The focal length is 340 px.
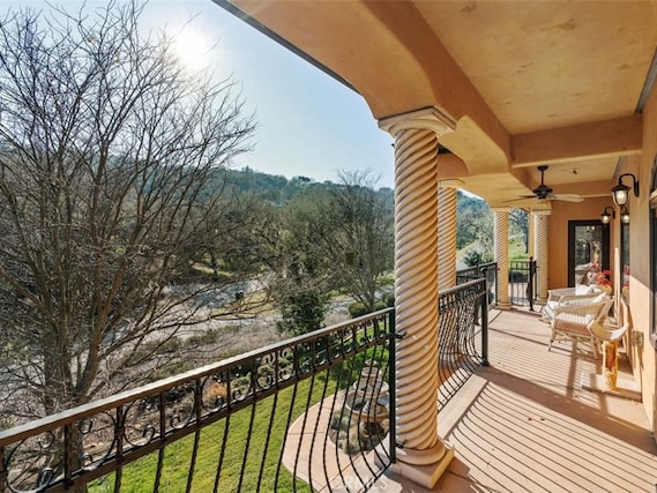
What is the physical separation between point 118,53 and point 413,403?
15.5 feet

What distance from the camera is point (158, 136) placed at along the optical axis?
464cm

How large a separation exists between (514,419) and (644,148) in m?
2.59

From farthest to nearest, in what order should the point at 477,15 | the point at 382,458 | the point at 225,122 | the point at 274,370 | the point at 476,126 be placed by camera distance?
the point at 225,122 → the point at 476,126 → the point at 382,458 → the point at 477,15 → the point at 274,370

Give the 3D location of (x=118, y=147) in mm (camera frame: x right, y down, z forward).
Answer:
(-2618, -1242, 4351)

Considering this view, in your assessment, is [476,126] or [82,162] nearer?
[476,126]

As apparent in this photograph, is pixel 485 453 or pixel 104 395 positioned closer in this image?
pixel 485 453

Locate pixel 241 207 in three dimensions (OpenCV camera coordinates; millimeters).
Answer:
(-1511, -690, 6022)

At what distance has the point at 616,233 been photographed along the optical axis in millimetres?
5685

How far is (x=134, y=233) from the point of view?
446 cm

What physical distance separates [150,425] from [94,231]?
12.3ft

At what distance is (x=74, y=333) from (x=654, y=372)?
5459mm

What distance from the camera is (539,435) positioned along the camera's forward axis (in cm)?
247

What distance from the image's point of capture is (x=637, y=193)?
313 centimetres

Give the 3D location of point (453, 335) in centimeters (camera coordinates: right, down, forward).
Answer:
(139, 98, 369)

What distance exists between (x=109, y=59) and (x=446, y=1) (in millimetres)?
3913

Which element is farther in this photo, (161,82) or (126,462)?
(161,82)

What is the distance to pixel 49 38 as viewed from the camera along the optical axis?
3.61 metres

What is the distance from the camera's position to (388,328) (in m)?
2.14

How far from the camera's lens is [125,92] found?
414 cm

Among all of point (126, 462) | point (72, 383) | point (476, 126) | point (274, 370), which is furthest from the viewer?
point (72, 383)

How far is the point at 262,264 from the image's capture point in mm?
6732

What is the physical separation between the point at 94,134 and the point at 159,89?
979mm
